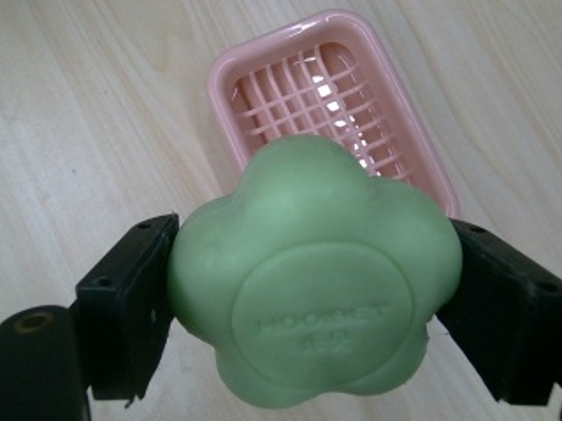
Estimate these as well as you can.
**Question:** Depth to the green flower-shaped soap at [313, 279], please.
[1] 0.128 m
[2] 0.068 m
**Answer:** [2] 0.068 m

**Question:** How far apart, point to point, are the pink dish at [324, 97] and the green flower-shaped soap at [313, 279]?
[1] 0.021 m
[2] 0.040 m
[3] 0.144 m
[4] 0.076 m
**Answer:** [3] 0.144 m

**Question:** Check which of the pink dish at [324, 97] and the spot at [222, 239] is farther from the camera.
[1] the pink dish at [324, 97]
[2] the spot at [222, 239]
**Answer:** [1] the pink dish at [324, 97]

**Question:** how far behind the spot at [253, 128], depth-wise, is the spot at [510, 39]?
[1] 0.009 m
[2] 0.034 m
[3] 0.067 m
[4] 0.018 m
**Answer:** [2] 0.034 m

